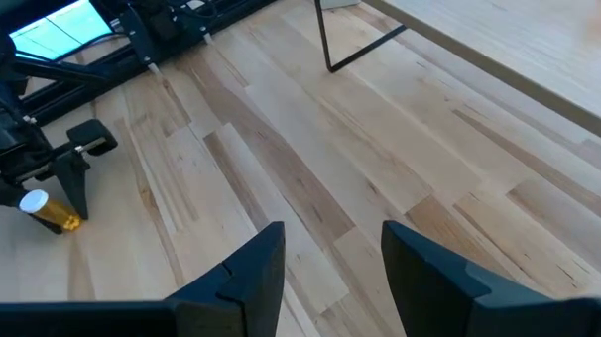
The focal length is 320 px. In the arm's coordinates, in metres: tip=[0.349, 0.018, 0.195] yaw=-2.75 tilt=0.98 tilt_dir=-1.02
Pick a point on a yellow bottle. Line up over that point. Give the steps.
Yellow bottle: at (38, 204)
Going straight down, the gripper lands at: (374, 332)
Error right in the picture ~ -0.347 m
Error up in the picture ~ 0.125 m
Picture right, in the arm's axes = (cos(yaw), sin(yaw)) = (cos(-2.75), sin(-2.75)) = (-0.924, -0.382)
Picture up, in the arm's axes = (-sin(yaw), cos(yaw)) = (0.382, -0.924)
Move = error right * picture right + error up * picture up = -0.347 * (-0.924, -0.382) + 0.125 * (0.382, -0.924) = (0.368, 0.017) m
New position = tip + move = (0.349, 0.018) + (0.368, 0.017) = (0.717, 0.035) m
Length of the move = sqrt(0.368**2 + 0.017**2) = 0.368 m
Already lined up (within 0.02 m)? 0.368 >= 0.02, so no
